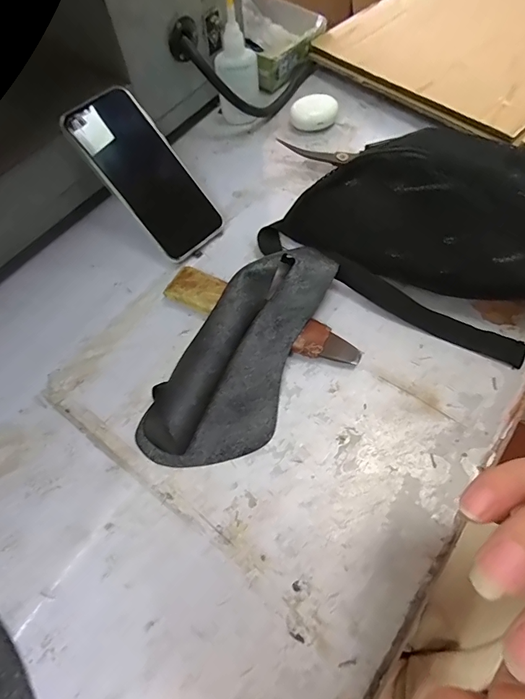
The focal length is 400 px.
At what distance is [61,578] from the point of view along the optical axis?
0.286m

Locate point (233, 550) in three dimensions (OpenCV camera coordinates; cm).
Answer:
(-2.1, 14.6, 29.0)

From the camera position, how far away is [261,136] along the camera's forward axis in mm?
497

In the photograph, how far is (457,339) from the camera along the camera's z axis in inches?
13.90

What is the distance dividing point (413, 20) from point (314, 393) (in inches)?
21.57

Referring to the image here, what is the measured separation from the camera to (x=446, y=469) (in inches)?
12.05

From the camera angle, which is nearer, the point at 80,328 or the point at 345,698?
the point at 345,698

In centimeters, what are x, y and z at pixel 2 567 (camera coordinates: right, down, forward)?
(-19.1, 16.0, 29.3)

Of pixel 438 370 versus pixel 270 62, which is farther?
pixel 270 62

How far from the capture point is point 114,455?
1.069 feet

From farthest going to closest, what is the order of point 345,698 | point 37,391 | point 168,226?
point 168,226, point 37,391, point 345,698

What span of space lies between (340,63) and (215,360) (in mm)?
436

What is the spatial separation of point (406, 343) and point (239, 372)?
0.498 feet

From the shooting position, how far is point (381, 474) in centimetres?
30.8

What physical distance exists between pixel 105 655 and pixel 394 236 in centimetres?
40.3

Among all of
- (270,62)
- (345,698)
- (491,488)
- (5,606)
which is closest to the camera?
(491,488)

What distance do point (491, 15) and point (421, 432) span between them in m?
0.606

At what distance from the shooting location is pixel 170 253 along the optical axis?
40.1 cm

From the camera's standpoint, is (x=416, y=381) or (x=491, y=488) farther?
(x=416, y=381)

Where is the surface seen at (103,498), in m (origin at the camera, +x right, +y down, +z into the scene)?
(-0.124, 0.116, 0.311)

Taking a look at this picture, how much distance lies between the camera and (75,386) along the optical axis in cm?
35.6

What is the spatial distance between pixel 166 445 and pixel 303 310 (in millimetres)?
161

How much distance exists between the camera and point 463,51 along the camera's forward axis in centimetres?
52.5
